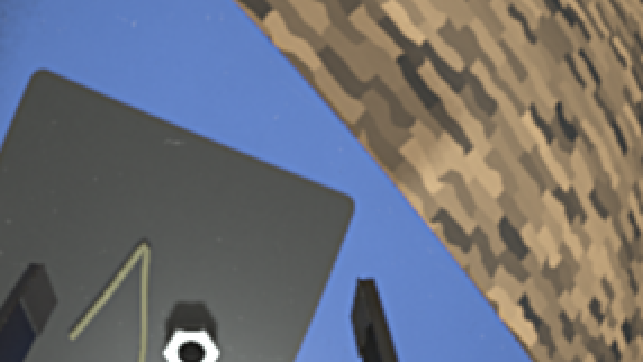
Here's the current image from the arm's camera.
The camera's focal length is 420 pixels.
Q: For the TCP to reach the nut, what translation is needed in the TCP frame (cm)?
A: Left by 3.3 cm, then down by 15.9 cm, then forward by 9.0 cm.
Q: With 20 cm more along my pointing direction, would I still be short of the spot at pixel (131,230)?
A: No.
Q: Estimate the left/right move needed to align the gripper with the spot at pixel (131,230). [cm]
A: Left by 7.1 cm.
